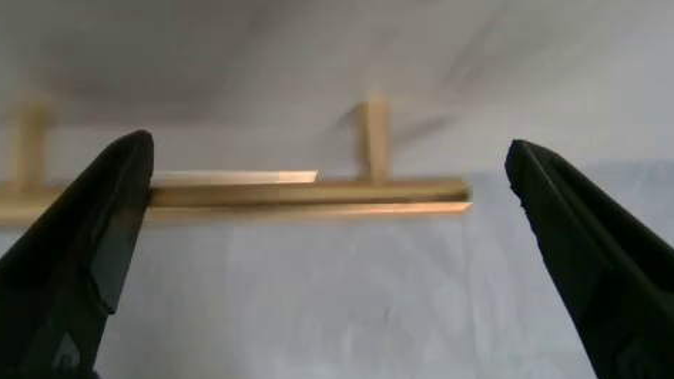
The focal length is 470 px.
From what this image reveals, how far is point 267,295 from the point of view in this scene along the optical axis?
508 mm

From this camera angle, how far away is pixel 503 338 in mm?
559

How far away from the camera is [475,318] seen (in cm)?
55.5

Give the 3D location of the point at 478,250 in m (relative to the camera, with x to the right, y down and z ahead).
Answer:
(0.163, 0.070, 0.566)

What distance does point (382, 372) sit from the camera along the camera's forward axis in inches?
20.64

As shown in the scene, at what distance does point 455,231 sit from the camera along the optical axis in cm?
56.2

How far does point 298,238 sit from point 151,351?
192 millimetres

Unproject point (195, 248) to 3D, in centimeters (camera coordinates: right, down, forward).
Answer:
(-15.3, 6.4, 49.8)

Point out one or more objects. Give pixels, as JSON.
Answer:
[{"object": "brass drawer handle", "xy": [274, 197]}]

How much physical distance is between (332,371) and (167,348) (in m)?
0.176

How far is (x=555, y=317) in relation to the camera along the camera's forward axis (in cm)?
57.7

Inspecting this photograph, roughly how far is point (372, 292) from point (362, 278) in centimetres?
1.9

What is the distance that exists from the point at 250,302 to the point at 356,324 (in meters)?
0.120

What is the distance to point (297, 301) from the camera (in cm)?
51.4

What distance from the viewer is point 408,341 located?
534 mm
